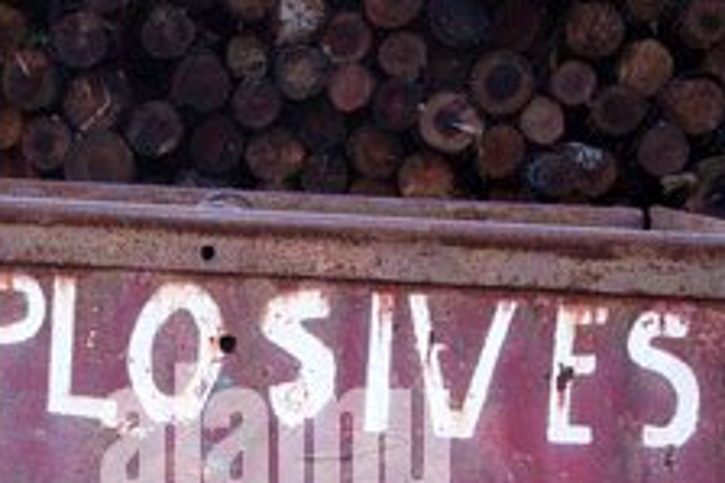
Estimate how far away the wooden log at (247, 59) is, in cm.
616.8
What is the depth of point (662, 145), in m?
6.297
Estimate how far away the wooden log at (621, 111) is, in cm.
622.7
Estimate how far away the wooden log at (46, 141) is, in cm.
620.3
